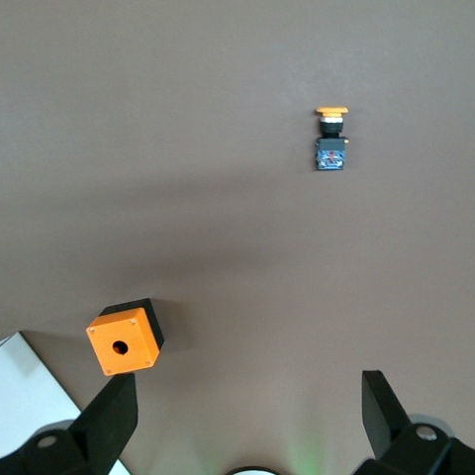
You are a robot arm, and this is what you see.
Tell the distance of the fingers tips to the orange-yellow cap @ (332, 111). Use m.
0.378 m

